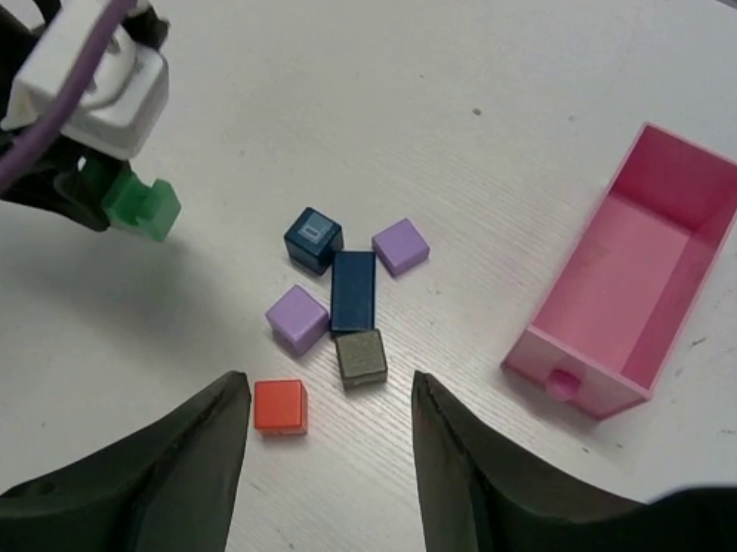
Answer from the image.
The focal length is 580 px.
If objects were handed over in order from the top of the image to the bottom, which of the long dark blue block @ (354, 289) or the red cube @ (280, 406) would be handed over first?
the long dark blue block
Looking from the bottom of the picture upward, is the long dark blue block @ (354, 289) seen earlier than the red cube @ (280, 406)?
no
